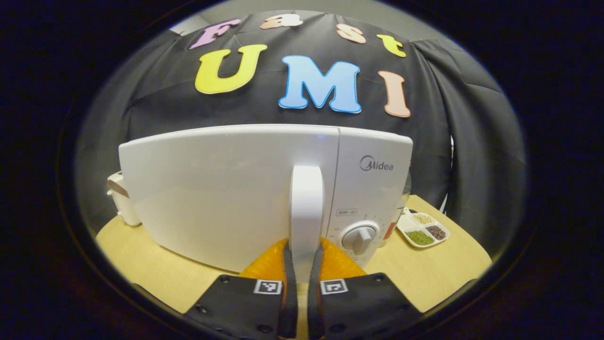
Is the distance from the camera to the spot at x=283, y=260 greater than the distance to the spot at x=213, y=199? Yes or no? no
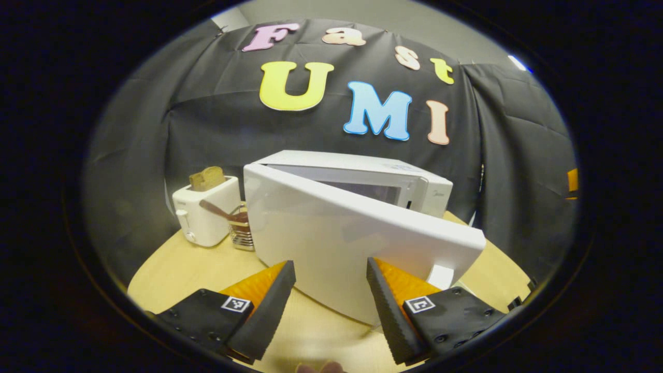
Is the distance from the camera to the spot at x=433, y=239 greater than the distance to the spot at x=404, y=306? Yes or no? yes
